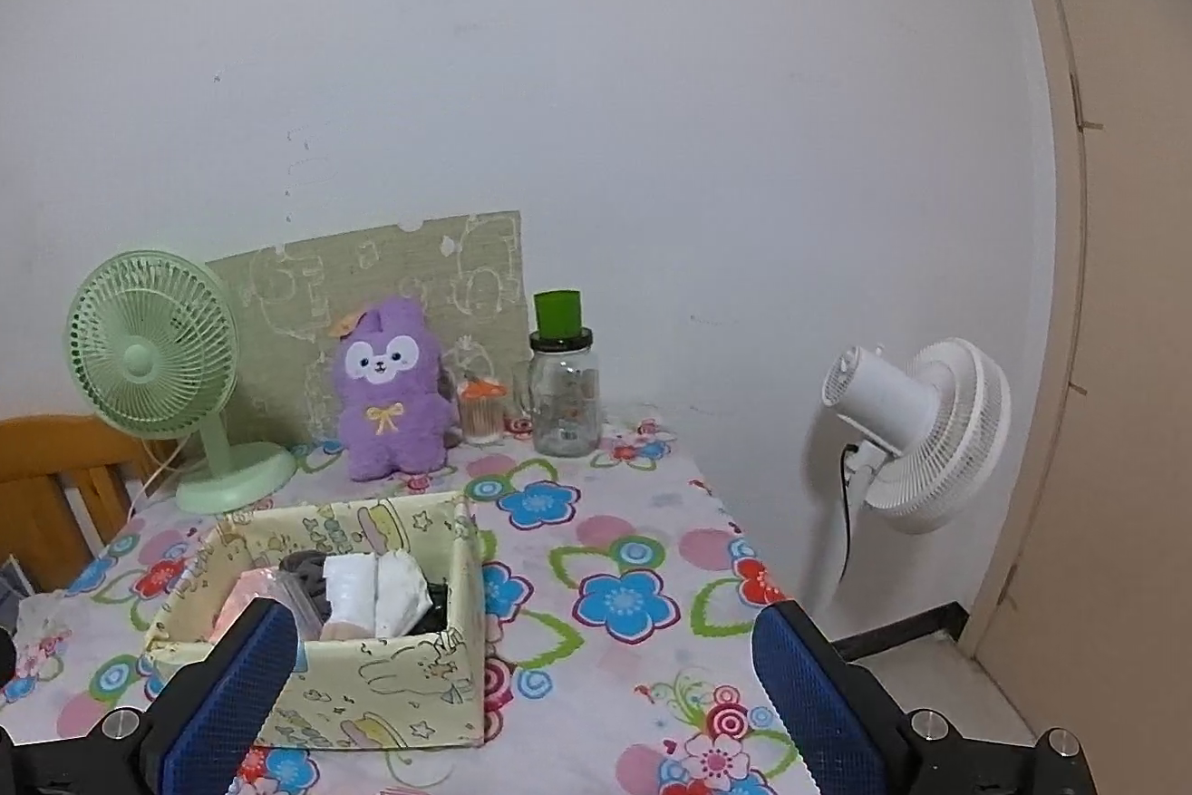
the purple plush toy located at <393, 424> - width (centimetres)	12
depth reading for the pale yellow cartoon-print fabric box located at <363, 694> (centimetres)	27
